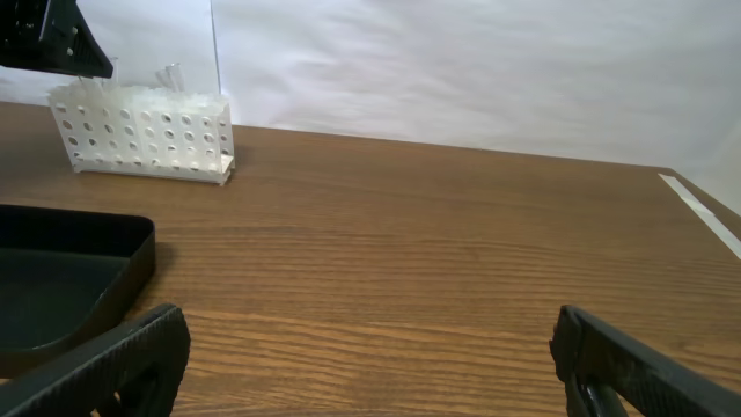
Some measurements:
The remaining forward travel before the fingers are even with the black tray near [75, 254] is 0.200m.
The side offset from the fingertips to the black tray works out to 0.265m to the left.
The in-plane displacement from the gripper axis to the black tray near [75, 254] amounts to 0.265m to the left and 0.118m down.
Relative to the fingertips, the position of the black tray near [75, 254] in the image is higher.
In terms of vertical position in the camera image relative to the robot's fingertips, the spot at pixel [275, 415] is further down.
